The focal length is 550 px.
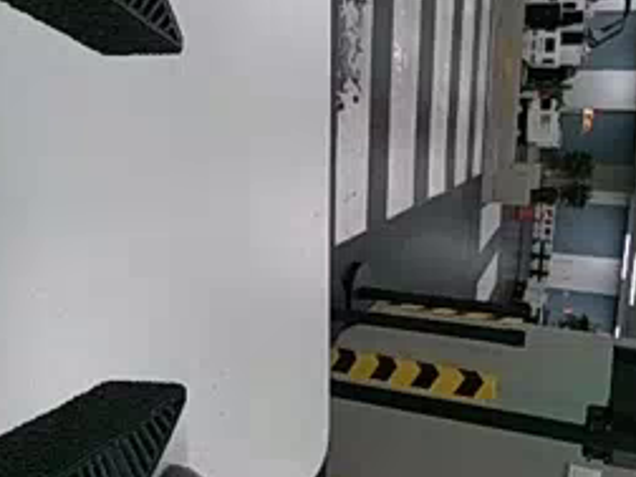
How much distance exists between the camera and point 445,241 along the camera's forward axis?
15.619 ft

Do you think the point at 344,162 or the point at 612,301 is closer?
the point at 344,162

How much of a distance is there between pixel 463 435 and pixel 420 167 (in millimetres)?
1974

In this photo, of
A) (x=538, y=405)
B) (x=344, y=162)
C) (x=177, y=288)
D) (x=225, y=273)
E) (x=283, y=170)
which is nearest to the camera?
(x=177, y=288)

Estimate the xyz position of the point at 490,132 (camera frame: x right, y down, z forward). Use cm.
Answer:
(210.0, -128.8, 640.6)

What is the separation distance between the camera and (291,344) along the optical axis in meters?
0.592

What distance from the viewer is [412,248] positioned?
12.443ft

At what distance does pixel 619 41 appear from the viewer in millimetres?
10512

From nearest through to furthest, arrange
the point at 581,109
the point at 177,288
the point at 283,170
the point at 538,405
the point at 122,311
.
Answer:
1. the point at 122,311
2. the point at 177,288
3. the point at 283,170
4. the point at 538,405
5. the point at 581,109

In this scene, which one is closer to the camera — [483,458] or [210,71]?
[210,71]

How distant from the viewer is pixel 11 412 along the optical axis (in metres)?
0.313

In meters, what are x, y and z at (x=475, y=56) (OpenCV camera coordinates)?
(1.572, -1.815, 5.240)

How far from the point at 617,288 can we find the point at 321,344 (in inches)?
480.84

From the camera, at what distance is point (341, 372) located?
2.494m

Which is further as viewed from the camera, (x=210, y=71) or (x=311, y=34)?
(x=311, y=34)

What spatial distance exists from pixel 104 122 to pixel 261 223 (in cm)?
19.5

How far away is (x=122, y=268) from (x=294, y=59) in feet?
0.887

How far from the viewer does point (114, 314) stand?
36.9cm

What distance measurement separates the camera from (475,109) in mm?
5525

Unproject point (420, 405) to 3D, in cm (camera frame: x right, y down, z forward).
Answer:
(28.7, 46.3, 151.9)

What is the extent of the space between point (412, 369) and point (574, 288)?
10.502 metres

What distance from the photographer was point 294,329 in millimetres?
592

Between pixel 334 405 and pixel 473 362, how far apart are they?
2.188ft
